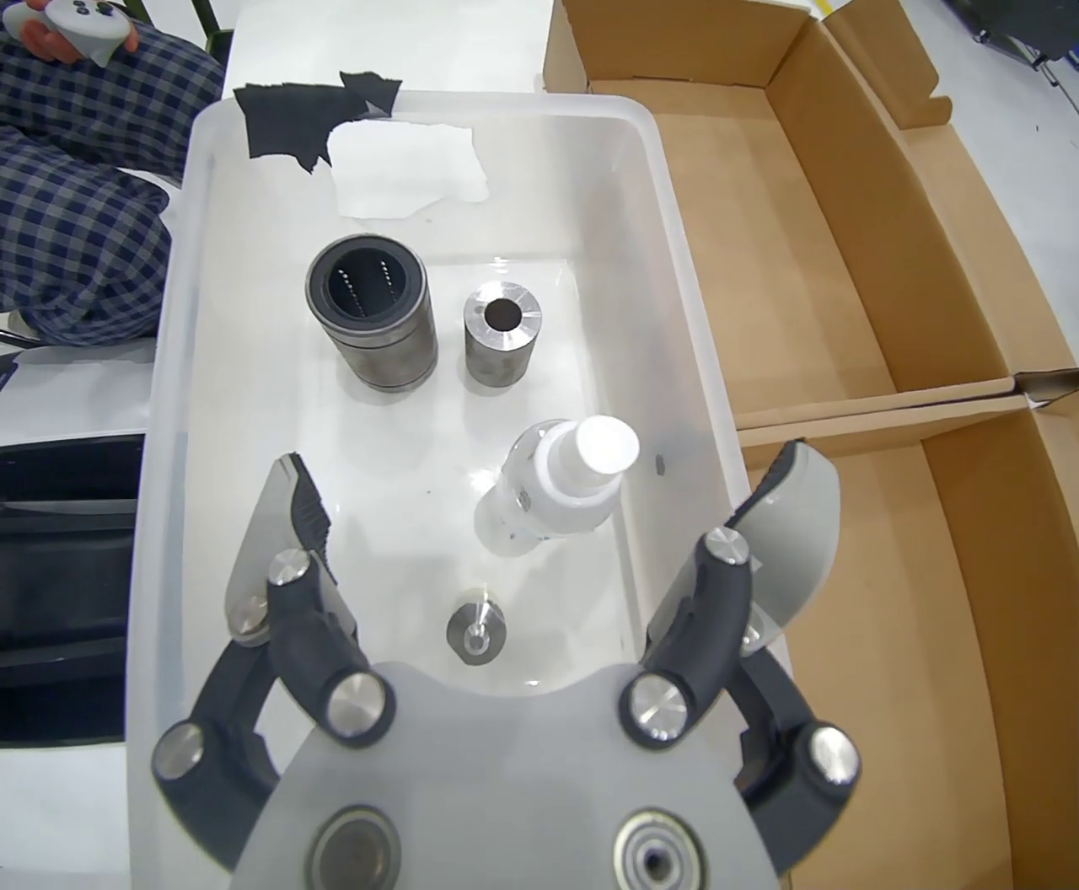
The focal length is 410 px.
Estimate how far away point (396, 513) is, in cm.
21.7
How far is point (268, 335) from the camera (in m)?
0.228
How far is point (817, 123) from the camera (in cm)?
29.3
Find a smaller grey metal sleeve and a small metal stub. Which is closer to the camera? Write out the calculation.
Smaller grey metal sleeve: at (502, 334), depth: about 19.4 cm
Small metal stub: at (475, 633), depth: about 16.1 cm
Comparison: 16.1 < 19.4
Closer to the camera: small metal stub
